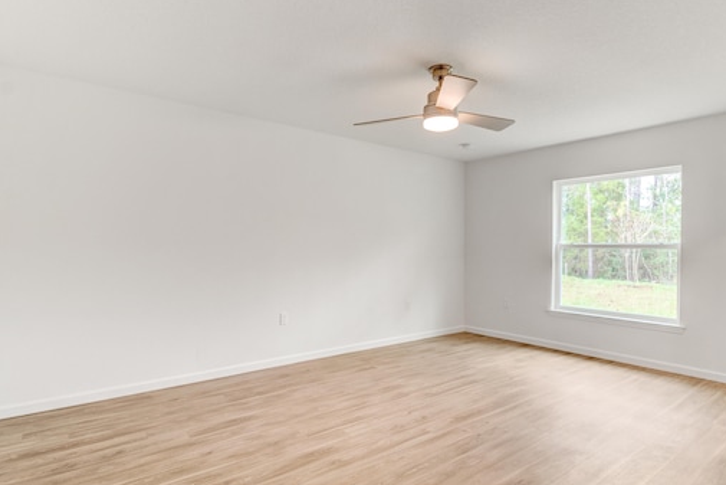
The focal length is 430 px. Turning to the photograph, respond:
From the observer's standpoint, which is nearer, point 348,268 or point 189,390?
point 189,390

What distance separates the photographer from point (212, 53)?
2.93 meters

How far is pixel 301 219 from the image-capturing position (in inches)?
183

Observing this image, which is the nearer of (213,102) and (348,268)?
(213,102)

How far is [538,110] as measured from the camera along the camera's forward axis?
151 inches

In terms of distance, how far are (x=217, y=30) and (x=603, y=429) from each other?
11.4ft

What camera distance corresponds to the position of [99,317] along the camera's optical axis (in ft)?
11.6

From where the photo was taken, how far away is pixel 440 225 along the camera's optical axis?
597 centimetres

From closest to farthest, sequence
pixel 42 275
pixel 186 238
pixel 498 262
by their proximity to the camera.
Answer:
pixel 42 275 → pixel 186 238 → pixel 498 262

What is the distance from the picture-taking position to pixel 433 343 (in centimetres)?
545

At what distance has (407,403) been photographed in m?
3.32

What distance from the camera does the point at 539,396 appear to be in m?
3.42

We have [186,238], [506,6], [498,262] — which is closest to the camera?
[506,6]

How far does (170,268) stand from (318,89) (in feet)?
6.50

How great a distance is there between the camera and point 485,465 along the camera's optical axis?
233 centimetres

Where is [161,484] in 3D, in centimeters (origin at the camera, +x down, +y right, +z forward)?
(123, -102, 224)

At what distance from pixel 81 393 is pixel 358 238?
117 inches

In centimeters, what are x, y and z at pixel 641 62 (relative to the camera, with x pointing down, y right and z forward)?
(-120, 187, 281)

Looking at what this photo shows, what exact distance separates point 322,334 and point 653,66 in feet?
12.5

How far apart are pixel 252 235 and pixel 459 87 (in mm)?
2509

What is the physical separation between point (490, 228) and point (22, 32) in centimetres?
502

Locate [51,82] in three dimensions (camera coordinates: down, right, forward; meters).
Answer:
(-1.18, -2.30, 3.38)
